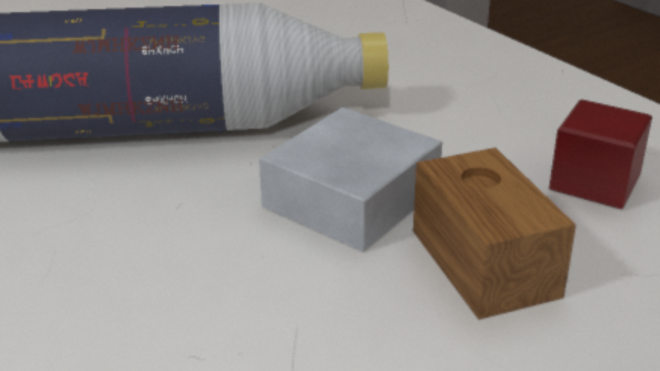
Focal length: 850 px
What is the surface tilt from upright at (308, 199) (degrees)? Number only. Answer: 0
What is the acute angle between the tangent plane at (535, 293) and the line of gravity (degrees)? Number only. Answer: 0
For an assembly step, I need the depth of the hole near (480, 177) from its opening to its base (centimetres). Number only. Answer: 0.4
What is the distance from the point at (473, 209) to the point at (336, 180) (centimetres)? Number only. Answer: 6.4
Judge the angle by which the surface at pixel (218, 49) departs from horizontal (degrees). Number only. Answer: 49
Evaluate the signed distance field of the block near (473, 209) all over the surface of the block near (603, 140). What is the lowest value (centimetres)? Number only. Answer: 3.7
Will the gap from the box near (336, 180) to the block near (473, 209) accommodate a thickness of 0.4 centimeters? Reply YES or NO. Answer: YES.
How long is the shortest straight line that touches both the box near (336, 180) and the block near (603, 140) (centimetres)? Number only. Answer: 5.2
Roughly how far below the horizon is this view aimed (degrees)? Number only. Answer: 32
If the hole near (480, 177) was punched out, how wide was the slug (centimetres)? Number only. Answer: 1.6
